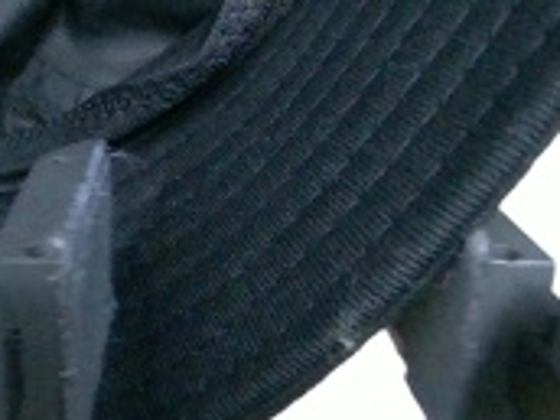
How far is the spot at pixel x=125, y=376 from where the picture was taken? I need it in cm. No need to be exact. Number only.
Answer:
9
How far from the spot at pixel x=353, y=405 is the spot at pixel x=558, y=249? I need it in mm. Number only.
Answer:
64
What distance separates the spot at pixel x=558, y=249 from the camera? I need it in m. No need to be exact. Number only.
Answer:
0.19
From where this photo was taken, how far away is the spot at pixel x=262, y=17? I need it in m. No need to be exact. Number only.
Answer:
0.14
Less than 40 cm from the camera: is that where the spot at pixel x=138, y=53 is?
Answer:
yes
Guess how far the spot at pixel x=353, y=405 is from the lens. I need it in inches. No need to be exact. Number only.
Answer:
7
